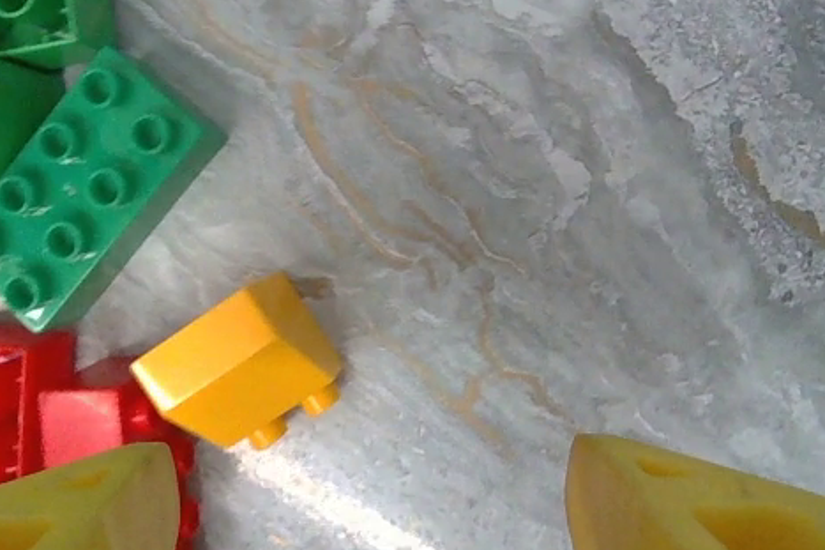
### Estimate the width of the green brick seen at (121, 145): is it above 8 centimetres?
nope

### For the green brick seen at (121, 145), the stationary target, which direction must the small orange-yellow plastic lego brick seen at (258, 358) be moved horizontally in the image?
left

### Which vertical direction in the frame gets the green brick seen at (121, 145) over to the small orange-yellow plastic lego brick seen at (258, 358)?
down

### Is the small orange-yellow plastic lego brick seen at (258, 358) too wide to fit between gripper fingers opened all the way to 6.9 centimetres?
nope

